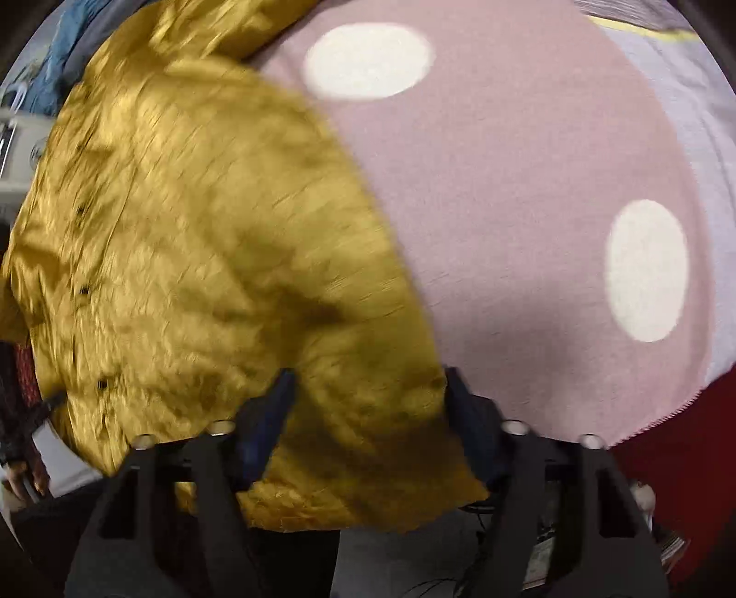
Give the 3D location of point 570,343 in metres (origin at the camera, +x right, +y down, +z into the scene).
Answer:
(0.081, 0.017, 0.090)

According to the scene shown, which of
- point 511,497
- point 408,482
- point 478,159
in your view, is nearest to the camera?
point 511,497

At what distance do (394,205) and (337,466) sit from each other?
0.121 metres

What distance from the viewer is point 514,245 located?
3.65 inches

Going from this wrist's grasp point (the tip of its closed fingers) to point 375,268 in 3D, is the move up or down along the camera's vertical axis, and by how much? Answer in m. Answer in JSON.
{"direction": "up", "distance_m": 0.049}

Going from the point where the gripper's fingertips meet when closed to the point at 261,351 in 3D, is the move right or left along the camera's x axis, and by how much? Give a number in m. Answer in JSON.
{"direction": "left", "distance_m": 0.051}

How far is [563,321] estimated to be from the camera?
90 millimetres

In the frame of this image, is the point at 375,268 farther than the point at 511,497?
Yes

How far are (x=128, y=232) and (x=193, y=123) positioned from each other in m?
0.083

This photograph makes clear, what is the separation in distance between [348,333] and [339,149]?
0.257ft

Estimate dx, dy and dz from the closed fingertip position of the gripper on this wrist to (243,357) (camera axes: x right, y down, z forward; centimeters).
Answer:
(-6.2, -0.8, 0.1)

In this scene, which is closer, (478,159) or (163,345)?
(478,159)

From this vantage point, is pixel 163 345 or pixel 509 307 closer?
pixel 509 307

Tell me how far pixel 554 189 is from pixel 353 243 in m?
0.083

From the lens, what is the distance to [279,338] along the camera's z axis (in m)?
0.125

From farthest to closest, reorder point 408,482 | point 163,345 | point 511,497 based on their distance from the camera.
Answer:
point 163,345, point 408,482, point 511,497

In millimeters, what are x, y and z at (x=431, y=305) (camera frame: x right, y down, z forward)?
(25, 2, 106)

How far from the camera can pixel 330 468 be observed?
122mm

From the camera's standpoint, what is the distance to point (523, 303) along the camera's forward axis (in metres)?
0.095

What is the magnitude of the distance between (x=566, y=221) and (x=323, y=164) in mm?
101

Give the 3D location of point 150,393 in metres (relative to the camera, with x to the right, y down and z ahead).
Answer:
(-0.149, 0.064, 0.147)

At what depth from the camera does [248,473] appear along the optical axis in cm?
6.7

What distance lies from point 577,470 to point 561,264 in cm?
7.3

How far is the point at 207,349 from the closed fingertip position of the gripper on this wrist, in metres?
0.087

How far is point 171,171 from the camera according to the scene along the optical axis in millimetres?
126

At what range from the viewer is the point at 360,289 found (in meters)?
0.112

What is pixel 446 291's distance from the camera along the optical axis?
0.103m
